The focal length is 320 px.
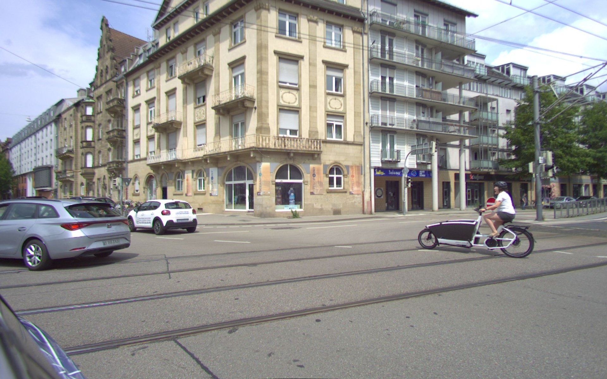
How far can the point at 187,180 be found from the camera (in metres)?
28.0

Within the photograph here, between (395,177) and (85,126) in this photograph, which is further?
(85,126)

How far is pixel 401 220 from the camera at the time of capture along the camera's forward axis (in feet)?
63.5

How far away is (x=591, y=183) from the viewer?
48492 mm

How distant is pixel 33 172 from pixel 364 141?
78321mm

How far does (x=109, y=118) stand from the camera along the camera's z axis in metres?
40.6

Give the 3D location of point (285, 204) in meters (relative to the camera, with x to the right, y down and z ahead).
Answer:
(-1.19, 1.31, 27.10)

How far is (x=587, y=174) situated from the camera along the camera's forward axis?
4813 cm

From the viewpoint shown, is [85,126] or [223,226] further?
[85,126]

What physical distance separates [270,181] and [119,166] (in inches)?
1010

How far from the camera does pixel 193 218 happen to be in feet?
42.9

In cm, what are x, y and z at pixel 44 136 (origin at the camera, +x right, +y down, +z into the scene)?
(-5190, -1031, 6423)

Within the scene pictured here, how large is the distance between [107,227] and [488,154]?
137ft

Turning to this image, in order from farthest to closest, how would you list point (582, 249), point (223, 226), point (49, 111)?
point (49, 111)
point (223, 226)
point (582, 249)

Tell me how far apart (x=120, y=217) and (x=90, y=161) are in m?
45.6

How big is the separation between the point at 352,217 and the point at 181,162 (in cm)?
1568

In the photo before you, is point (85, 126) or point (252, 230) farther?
point (85, 126)

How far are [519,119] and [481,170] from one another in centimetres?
662

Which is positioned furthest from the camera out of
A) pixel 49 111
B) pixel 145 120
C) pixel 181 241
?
pixel 49 111

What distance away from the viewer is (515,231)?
726 cm

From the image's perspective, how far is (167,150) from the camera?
1214 inches

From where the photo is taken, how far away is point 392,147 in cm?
2719

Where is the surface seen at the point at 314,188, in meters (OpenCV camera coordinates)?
(1.18, -0.02, 23.40)
